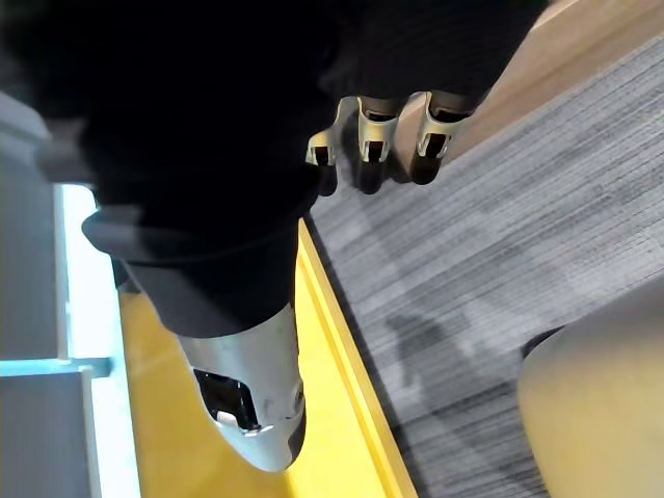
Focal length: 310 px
what's the real distance the spot at pixel (44, 320) to the spot at pixel (437, 410)
Measure in cm. Roughly is fine. approx. 101 cm
Now determine: the spot at pixel (44, 320) or the spot at pixel (332, 333), which is farther from the camera? the spot at pixel (44, 320)
what depth is the spot at pixel (437, 410) at
Measure in cm. Roughly is fine. approx. 57 cm
